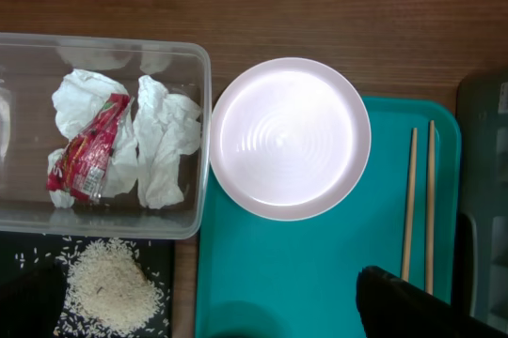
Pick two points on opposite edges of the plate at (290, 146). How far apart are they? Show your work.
Actual size ~ 18.8 cm
Edge pixels: (290, 58), (290, 220)
Size in pixels = 220 - 58 = 162 px
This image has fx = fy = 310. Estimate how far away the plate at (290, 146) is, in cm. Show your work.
Depth = focal length * actual size / size in pixels = 310 * 18.8 / 162 = 36.0 cm
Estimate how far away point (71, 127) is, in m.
0.365
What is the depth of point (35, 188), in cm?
38.7
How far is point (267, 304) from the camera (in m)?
0.380
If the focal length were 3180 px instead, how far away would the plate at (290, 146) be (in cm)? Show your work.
Depth = focal length * actual size / size in pixels = 3180 * 18.8 / 162 = 369.0 cm
